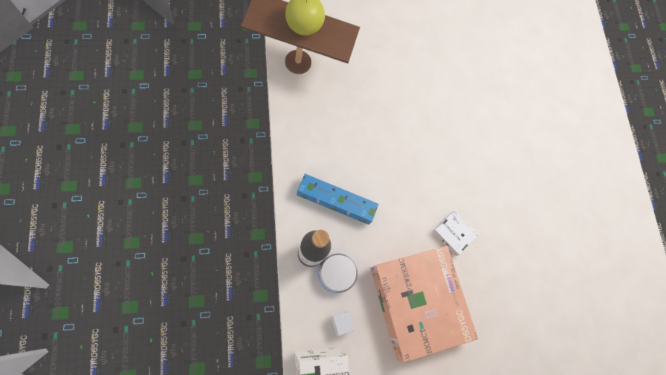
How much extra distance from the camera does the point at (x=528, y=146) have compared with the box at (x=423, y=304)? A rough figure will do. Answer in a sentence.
Compared with the box at (x=423, y=304), the point at (x=528, y=146) is farther from the lens by 20 centimeters.
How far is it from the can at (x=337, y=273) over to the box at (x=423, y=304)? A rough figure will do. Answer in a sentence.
Between the can at (x=337, y=273) and the box at (x=423, y=304), the distance is 19 centimeters.
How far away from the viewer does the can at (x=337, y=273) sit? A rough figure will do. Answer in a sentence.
From where the picture was taken, the can at (x=337, y=273) is about 96 centimeters away.
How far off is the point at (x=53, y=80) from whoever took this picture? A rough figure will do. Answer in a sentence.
Measured from the camera, the point at (x=53, y=80) is 168 centimeters away.
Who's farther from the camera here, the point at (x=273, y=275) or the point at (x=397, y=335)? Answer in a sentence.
Between the point at (x=273, y=275) and the point at (x=397, y=335), the object deeper in the scene is the point at (x=273, y=275).
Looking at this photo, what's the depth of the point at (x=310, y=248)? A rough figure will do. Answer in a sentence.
The range from the camera to the point at (x=310, y=248) is 83 centimeters.
